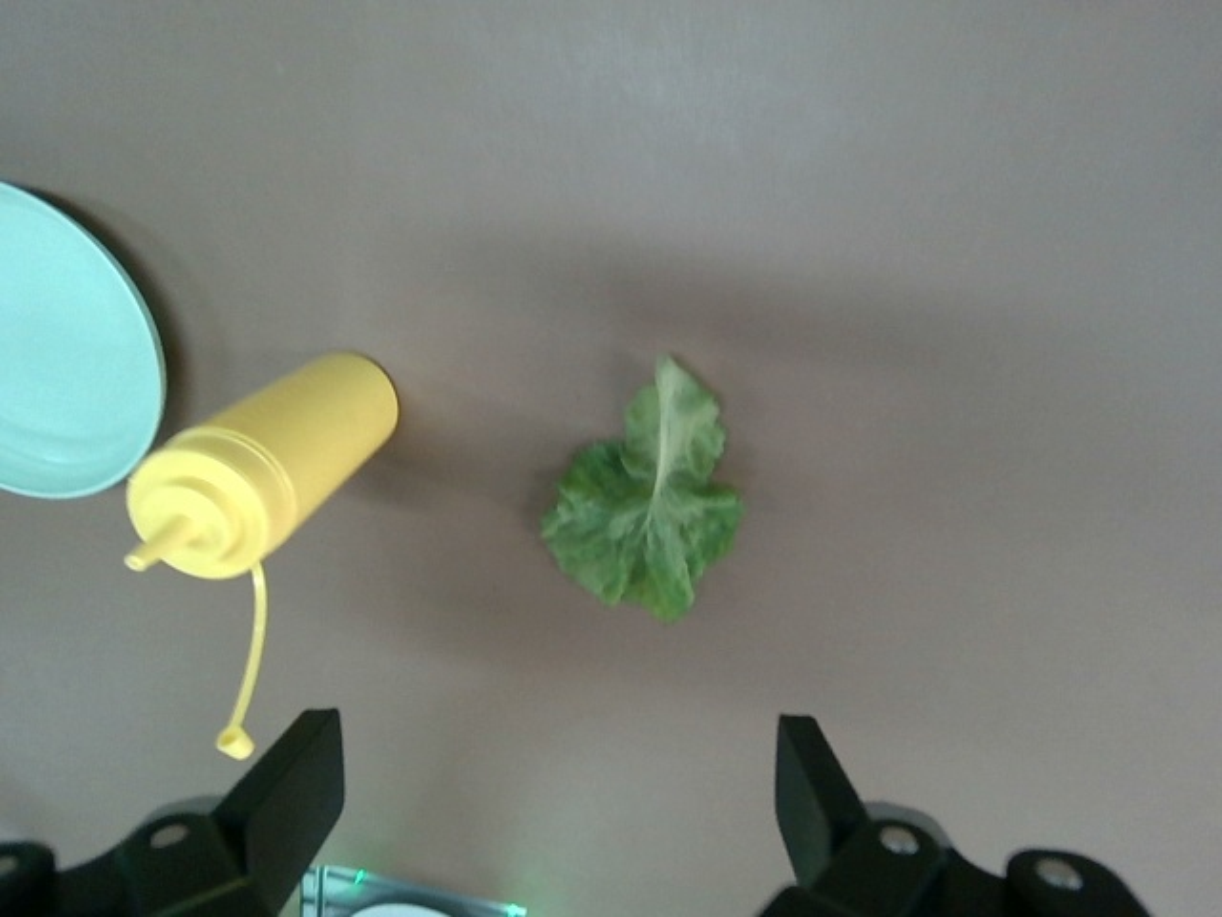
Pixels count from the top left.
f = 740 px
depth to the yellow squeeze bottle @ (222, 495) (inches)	12.1
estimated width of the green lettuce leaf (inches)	4.2
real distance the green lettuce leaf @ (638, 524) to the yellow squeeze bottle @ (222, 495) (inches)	9.1
